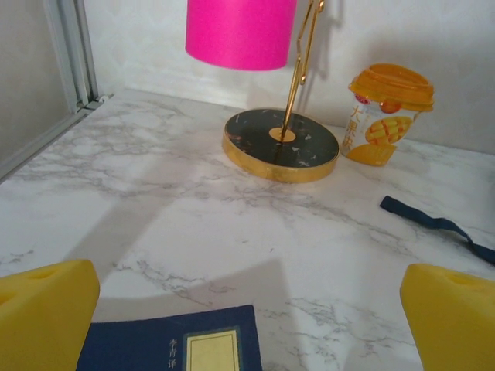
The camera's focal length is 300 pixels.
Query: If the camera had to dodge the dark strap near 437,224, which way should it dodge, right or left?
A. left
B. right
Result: A
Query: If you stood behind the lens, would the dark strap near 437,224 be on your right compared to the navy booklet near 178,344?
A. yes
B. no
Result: A
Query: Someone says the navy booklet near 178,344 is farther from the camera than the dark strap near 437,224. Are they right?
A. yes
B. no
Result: B
